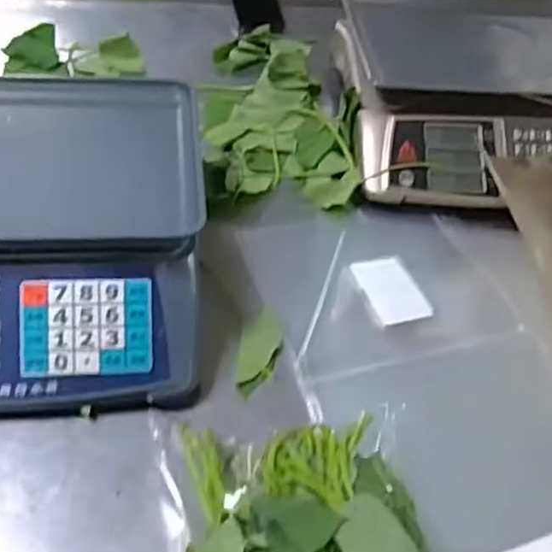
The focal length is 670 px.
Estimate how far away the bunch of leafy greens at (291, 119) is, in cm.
89.2
